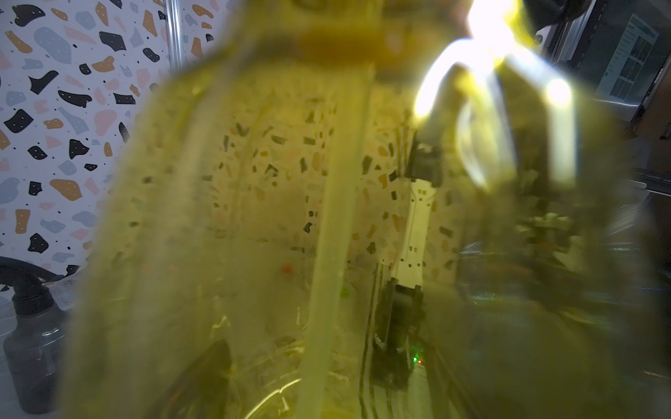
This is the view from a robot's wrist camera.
Query: depth of the spot at pixel <99, 100>
Result: 22.6 inches
Query: Taking 10 inches as the threshold, is the spot at pixel <110, 102> beyond it from the camera?
Result: yes
Query: How much distance separates the camera from the spot at pixel <59, 243>?
Result: 21.8 inches
Query: what's the real distance the spot at pixel <158, 74> to the spot at pixel <70, 171>
Result: 13.7 inches
Query: Less than 42 inches between the lens and the spot at pixel <172, 67>?
Result: yes
